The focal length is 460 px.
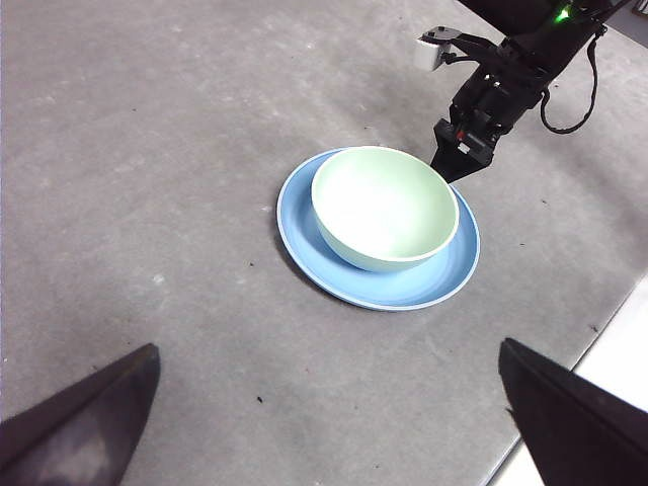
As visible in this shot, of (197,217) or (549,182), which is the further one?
(549,182)

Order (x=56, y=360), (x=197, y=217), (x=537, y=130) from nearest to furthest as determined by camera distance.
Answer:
(x=56, y=360)
(x=197, y=217)
(x=537, y=130)

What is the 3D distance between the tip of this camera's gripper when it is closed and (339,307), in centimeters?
28.5

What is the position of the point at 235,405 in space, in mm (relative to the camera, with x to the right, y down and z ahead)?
(-72, 121, 344)

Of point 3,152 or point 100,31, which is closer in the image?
point 3,152

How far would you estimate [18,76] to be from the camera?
20.36 inches

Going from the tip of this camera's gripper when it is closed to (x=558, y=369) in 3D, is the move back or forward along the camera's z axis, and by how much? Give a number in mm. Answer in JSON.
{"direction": "back", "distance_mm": 22}

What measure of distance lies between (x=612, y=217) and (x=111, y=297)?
1.764 feet

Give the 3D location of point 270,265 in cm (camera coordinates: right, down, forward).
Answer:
(-5.6, 2.0, 42.1)

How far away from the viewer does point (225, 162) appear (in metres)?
0.490

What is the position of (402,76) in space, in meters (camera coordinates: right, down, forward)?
(0.099, -0.234, 0.643)

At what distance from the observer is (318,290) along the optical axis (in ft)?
1.357

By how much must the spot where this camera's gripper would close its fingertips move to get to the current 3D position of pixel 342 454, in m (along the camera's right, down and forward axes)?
(0.007, 0.124, 0.214)

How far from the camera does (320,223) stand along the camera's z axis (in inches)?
16.00

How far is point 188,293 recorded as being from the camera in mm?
391

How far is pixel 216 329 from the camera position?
1.233ft

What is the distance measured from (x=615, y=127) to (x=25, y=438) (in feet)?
2.491

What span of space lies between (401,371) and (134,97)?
1.375 ft

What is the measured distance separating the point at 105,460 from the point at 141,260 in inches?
12.93

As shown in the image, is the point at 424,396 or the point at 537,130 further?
the point at 537,130

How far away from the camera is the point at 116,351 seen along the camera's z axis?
0.353 meters

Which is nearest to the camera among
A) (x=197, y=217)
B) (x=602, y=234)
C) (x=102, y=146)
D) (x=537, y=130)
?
(x=197, y=217)

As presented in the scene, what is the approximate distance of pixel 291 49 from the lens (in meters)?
0.638

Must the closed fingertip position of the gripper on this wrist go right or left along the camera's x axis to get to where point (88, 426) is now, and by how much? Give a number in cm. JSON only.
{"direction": "left", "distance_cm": 4.9}

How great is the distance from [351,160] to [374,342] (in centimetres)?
17.8

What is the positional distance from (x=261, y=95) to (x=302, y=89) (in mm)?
55

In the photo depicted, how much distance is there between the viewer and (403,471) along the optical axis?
0.337 m
